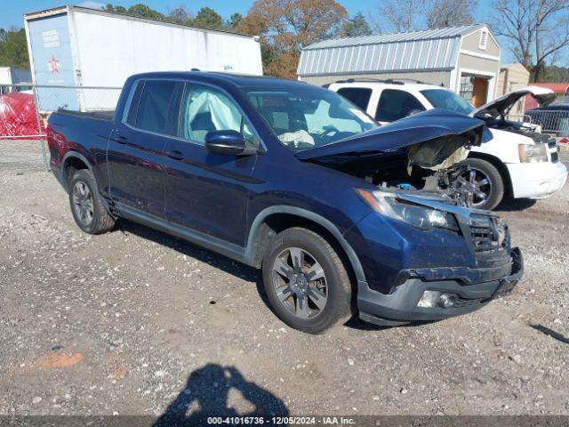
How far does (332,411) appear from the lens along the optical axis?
289cm

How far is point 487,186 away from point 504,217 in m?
0.60

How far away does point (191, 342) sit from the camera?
3.58 metres

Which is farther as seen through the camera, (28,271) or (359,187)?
(28,271)

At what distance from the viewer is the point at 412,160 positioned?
358 centimetres

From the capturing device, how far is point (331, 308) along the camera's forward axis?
3371 millimetres

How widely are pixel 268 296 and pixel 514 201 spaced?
5700mm

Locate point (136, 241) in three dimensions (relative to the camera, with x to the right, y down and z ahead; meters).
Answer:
(-1.74, 0.33, 5.70)

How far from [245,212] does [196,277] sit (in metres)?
1.24

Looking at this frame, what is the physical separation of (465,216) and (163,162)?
261 cm

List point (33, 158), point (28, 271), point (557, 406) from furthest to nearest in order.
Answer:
1. point (33, 158)
2. point (28, 271)
3. point (557, 406)

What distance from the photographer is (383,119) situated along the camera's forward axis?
7680 mm

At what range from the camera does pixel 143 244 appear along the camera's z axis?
5.61m

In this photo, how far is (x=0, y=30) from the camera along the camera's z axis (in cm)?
7831

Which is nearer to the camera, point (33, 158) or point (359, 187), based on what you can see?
point (359, 187)

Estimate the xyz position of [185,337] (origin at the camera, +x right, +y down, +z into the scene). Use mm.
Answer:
(-746, 933, 3639)

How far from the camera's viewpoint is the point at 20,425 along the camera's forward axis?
107 inches

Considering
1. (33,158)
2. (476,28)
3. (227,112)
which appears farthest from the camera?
(476,28)

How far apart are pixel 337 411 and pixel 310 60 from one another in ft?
66.2

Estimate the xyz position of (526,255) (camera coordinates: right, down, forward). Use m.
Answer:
(2.73, 0.48, 5.45)

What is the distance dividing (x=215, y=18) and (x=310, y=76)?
5611 centimetres

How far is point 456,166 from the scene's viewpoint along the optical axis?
441 cm

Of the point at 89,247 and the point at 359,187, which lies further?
the point at 89,247
